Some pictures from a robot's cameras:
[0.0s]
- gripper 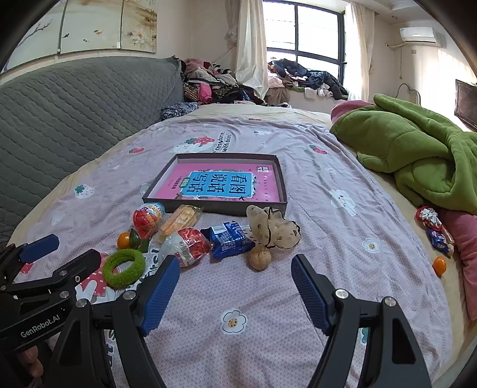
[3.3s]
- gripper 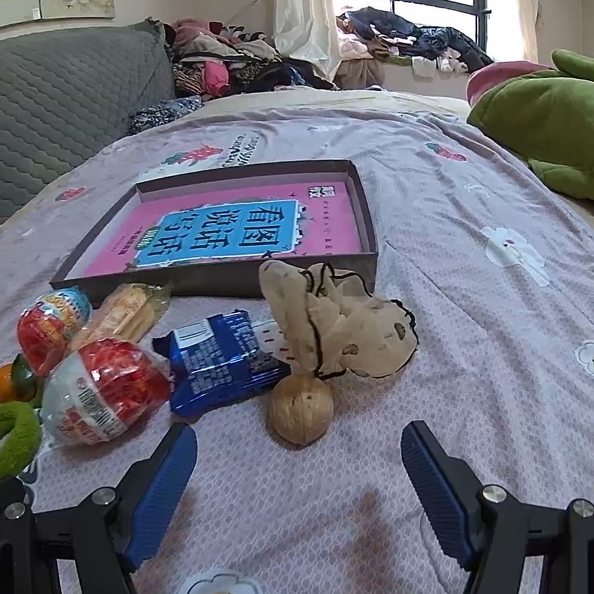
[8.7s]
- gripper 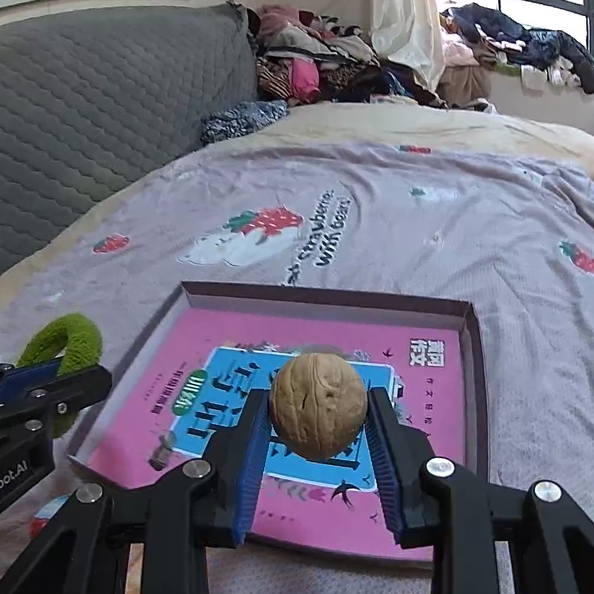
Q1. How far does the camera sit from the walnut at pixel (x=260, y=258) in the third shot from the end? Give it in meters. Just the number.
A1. 0.245

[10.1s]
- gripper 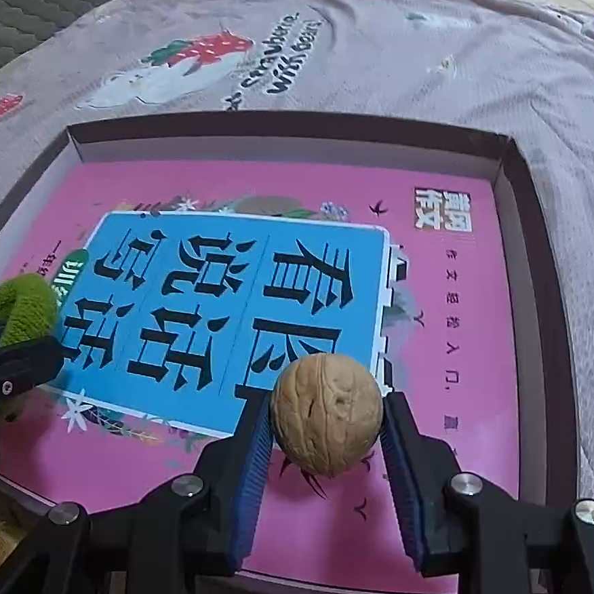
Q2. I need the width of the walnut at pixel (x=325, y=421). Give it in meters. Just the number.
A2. 0.032

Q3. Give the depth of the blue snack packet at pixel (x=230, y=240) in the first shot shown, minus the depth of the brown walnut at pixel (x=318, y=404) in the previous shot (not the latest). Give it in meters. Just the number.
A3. 0.156

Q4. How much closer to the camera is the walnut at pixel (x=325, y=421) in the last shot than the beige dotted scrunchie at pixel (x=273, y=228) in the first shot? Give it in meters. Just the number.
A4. 0.142

